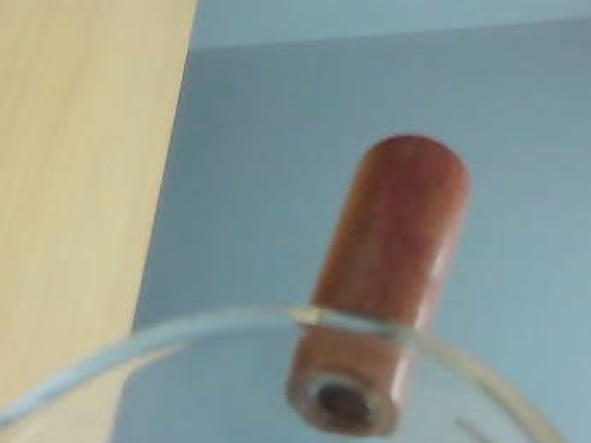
What's the distance from my viewpoint to the spot at (246, 69), in metres? Digits only.

2.42

How far away from the viewer does the spot at (19, 195) sit, in metres? Digits only.

0.53

Quick one: depth of the spot at (152, 271), in metres? Digits only.

2.05

Can you tell how far the spot at (576, 9) is from the camera, in metres? Digits only.

2.16

Tell me the distance from the viewpoint to the spot at (188, 295). (Unit: metres) Digits only.

1.97

